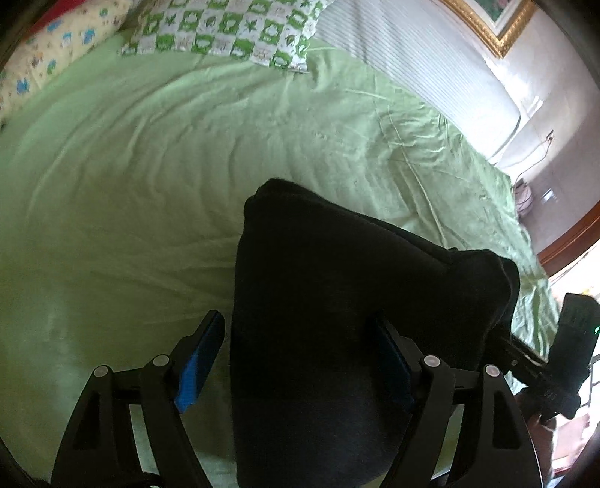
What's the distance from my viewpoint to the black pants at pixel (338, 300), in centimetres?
It's 10.5 centimetres away.

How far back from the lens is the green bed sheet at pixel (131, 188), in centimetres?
14.0 centimetres, roughly.

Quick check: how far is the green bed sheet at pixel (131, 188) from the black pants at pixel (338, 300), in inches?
Best guess: 6.5 inches.

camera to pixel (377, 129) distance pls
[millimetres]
It's about 345 millimetres away.

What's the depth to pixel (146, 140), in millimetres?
Looks like 161 millimetres.

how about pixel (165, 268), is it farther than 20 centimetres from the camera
no

